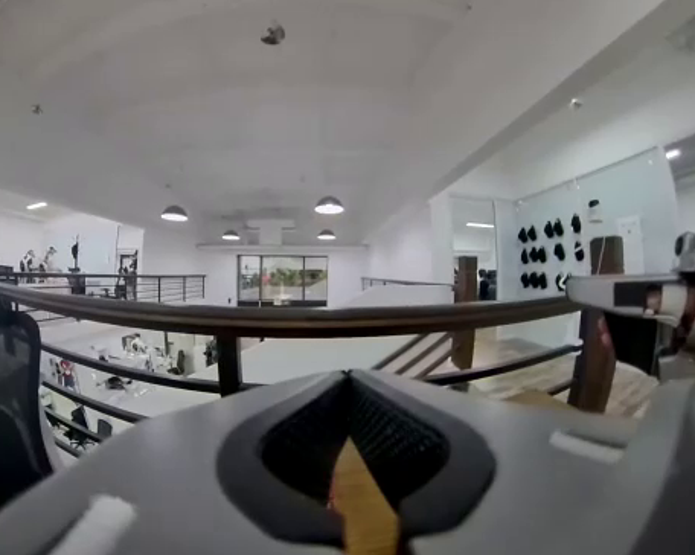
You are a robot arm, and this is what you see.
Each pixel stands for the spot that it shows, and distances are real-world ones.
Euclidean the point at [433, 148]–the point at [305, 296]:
15.2 feet
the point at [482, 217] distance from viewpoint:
11.3 feet
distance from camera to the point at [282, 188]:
15.0 feet
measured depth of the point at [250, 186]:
14.4 feet
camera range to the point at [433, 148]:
7.8 feet
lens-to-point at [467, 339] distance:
6.8 feet
